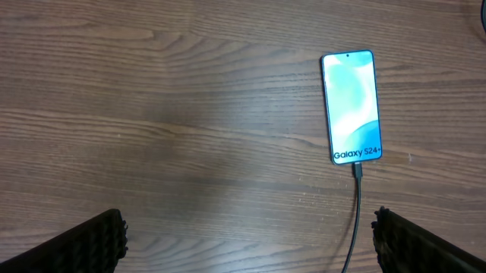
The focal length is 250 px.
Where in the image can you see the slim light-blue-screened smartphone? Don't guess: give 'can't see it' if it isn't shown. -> (351, 106)
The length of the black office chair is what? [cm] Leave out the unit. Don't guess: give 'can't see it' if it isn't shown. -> can't see it
